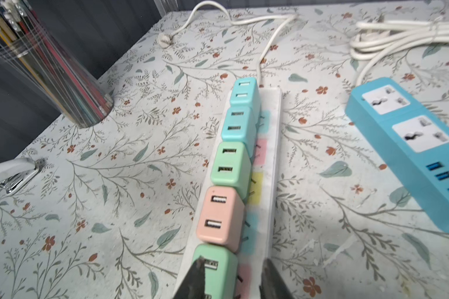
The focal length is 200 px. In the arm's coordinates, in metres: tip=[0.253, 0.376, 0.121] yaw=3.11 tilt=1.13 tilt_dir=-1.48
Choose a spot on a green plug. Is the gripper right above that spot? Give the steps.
Green plug: at (220, 286)
Spot straight below the gripper: (255, 286)
Offset right in the picture ≈ -0.016 m
Offset up in the picture ≈ -0.003 m
Picture right, in the arm's axes = (cos(yaw), sin(yaw)) = (cos(3.11), sin(3.11)) = (-1.000, 0.032)
Picture up, in the arm's axes = (-sin(yaw), cos(yaw)) = (-0.032, -1.000)
Move = offset right × picture right + offset up × picture up = -0.016 × (-1.000, 0.032) + (-0.003) × (-0.032, -1.000) = (0.016, 0.002) m
Goal = tip + move = (0.253, 0.376) + (0.016, 0.002) = (0.269, 0.378) m
Distance to move = √(0.016² + 0.002²) = 0.016 m
Lined up (within 0.02 m)? 0.016 < 0.02, so yes
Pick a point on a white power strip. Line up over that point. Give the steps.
White power strip: at (271, 155)
Spot straight below the gripper: (255, 286)
Offset right in the picture ≈ 0.026 m
Offset up in the picture ≈ 0.114 m
Picture right, in the arm's axes = (cos(yaw), sin(yaw)) = (cos(3.11), sin(3.11)) = (-1.000, 0.032)
Picture up, in the arm's axes = (-sin(yaw), cos(yaw)) = (-0.032, -1.000)
Move = offset right × picture right + offset up × picture up = 0.026 × (-1.000, 0.032) + 0.114 × (-0.032, -1.000) = (-0.030, -0.113) m
Goal = tip + move = (0.253, 0.376) + (-0.030, -0.113) = (0.223, 0.263) m
Distance to move = √((-0.030)² + (-0.113)²) = 0.117 m
Lined up before the move (within 0.02 m)? 0.117 ≥ 0.02, so no
